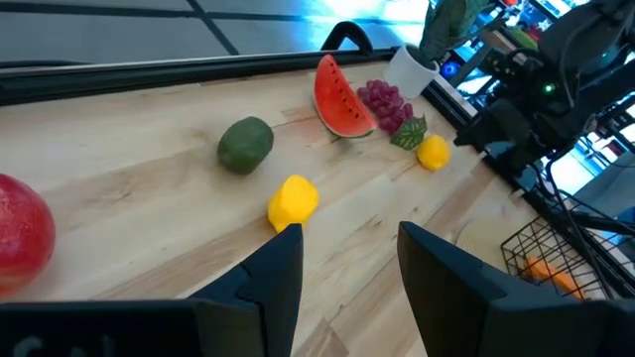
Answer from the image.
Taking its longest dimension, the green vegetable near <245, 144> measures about sixty-six millimetres.
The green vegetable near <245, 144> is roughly forty-six millimetres across.
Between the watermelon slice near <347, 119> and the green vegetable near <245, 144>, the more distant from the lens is the watermelon slice.
